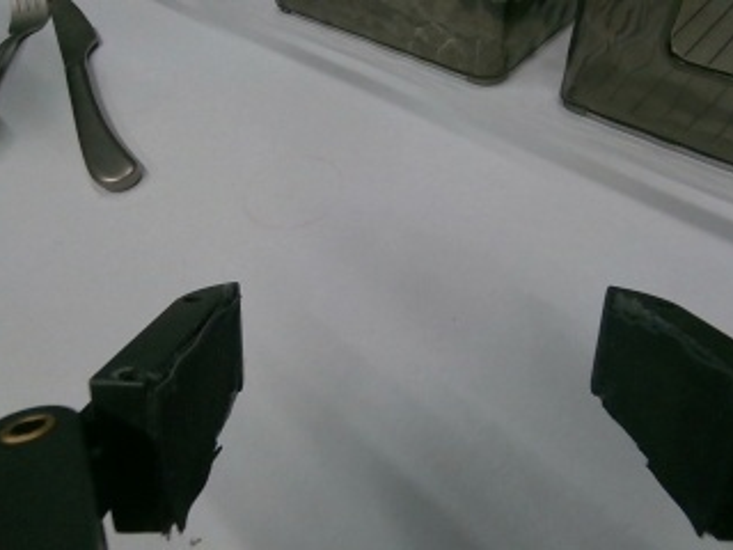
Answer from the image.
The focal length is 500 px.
- the spot at pixel 120,140 depth estimate: 226 millimetres
- the spot at pixel 147,239 distance to camera: 187 millimetres
- the spot at pixel 601,269 observed depth: 154 millimetres
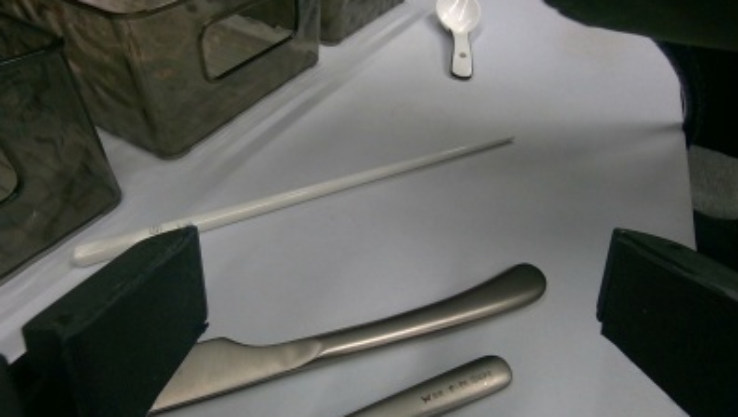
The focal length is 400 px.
- the spot at pixel 625,215 depth estimate: 222 millimetres
- the spot at pixel 410,220 distance to camera: 202 millimetres
- the spot at pixel 144,198 observed depth: 195 millimetres
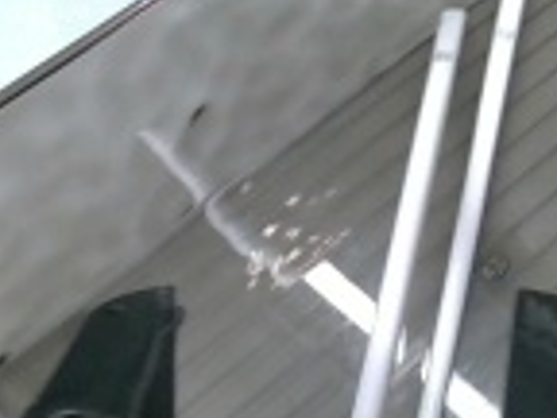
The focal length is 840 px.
- the spot at pixel 450,245 depth estimate: 233 millimetres
- the spot at pixel 543,83 distance to camera: 262 millimetres
- the spot at pixel 21,207 observed depth: 208 millimetres
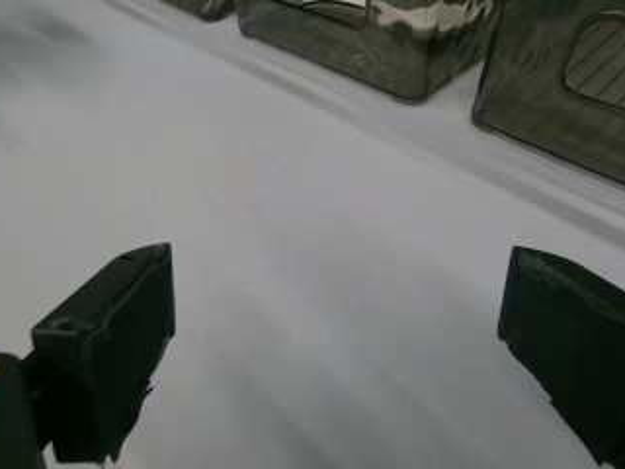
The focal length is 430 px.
- the spot at pixel 98,65 depth estimate: 274 millimetres
- the spot at pixel 77,253 distance to camera: 170 millimetres
- the spot at pixel 463,75 observed depth: 239 millimetres
